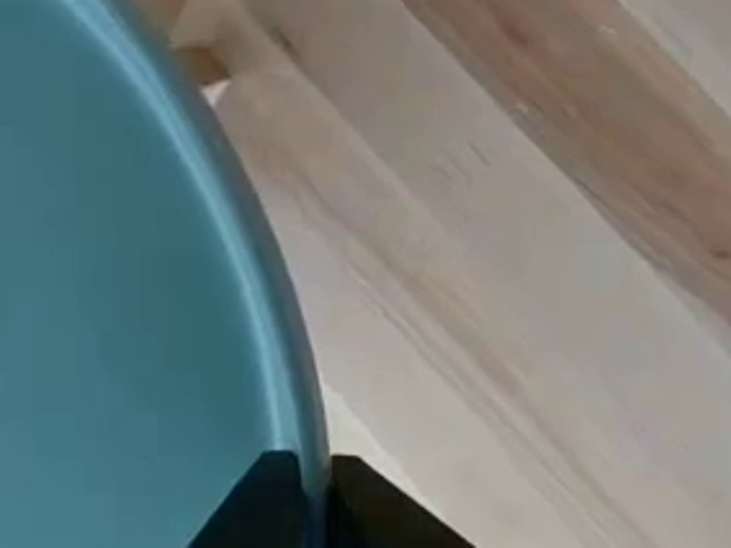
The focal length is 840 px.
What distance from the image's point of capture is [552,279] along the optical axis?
0.942 feet

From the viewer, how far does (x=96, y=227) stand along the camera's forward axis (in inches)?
4.34

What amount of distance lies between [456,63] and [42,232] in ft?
0.620

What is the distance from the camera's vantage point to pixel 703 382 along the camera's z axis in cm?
27.4

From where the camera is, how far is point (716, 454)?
0.281m

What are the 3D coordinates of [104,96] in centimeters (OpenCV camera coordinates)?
(-3.3, -2.3, 10.4)

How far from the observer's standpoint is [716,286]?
26.2 centimetres

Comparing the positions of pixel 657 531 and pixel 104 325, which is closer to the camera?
pixel 104 325

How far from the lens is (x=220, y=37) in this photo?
12.51 inches

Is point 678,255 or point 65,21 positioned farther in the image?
point 678,255

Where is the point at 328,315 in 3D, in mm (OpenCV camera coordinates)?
(-16, 17, 340)

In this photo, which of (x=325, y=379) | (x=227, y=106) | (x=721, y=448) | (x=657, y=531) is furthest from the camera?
(x=325, y=379)

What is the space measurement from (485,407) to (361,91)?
0.406 ft

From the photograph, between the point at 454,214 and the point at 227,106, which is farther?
the point at 227,106

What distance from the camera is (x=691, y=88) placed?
247 millimetres

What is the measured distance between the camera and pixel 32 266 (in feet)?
0.377

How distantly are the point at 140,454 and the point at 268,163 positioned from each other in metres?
0.223

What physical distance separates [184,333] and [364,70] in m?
0.200

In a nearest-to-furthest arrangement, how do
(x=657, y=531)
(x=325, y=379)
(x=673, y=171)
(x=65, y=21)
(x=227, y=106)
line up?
(x=65, y=21) < (x=673, y=171) < (x=657, y=531) < (x=227, y=106) < (x=325, y=379)

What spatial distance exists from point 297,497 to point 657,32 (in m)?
0.201

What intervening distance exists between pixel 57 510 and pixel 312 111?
21.1 centimetres

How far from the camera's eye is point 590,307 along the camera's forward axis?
28.4 cm

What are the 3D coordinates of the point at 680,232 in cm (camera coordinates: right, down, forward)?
(9.1, -1.1, 26.2)
